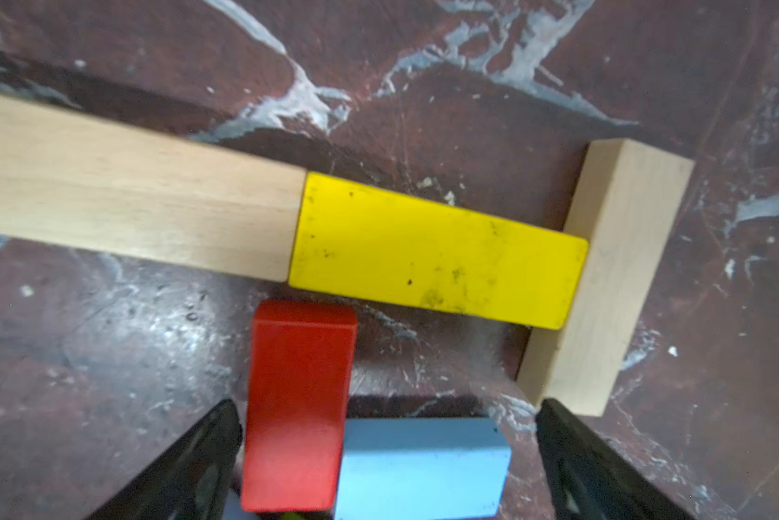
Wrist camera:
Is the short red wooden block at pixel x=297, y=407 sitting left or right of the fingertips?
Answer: left
